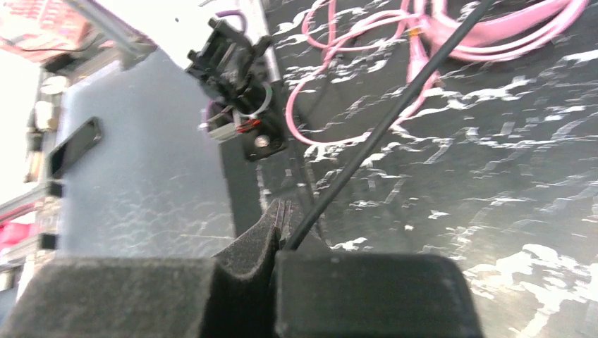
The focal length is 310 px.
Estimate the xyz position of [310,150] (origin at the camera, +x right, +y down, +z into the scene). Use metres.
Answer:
(0.016, -0.031, 0.433)

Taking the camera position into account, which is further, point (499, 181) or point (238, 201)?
point (238, 201)

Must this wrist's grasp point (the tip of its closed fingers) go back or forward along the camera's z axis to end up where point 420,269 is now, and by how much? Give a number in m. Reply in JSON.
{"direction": "back", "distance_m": 0.117}

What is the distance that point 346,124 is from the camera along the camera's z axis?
42.7cm

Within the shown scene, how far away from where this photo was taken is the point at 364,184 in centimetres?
38.8

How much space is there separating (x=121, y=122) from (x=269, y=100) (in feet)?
1.15

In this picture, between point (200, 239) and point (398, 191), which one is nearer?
point (398, 191)

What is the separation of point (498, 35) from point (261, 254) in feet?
1.35

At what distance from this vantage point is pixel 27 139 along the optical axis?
727 millimetres

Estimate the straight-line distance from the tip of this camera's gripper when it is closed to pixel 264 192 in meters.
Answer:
0.29

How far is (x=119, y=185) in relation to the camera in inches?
22.03

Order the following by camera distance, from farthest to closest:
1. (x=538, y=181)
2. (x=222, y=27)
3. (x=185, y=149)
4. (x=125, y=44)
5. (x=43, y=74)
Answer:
(x=43, y=74) > (x=125, y=44) > (x=185, y=149) > (x=222, y=27) > (x=538, y=181)

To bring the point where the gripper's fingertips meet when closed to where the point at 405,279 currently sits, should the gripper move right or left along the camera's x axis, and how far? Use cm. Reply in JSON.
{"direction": "right", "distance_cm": 1.9}

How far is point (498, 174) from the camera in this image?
1.101ft

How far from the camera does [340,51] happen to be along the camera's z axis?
1.546 ft

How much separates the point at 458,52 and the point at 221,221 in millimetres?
391

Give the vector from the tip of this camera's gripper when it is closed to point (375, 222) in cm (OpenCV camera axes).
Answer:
(9.9, 4.3, 21.9)

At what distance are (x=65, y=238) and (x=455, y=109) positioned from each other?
27.22 inches

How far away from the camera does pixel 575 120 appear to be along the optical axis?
32.6 cm

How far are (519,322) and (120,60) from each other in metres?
0.85

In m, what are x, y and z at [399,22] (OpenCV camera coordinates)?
(0.147, -0.221, 0.447)

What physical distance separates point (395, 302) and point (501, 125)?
0.40 m

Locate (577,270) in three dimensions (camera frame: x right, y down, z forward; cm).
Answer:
(26.2, 9.3, 28.5)

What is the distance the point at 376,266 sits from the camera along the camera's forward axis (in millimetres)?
33

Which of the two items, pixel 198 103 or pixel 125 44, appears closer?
pixel 198 103

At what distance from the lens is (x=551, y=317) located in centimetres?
28.1

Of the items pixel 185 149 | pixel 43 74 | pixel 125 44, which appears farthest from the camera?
pixel 43 74
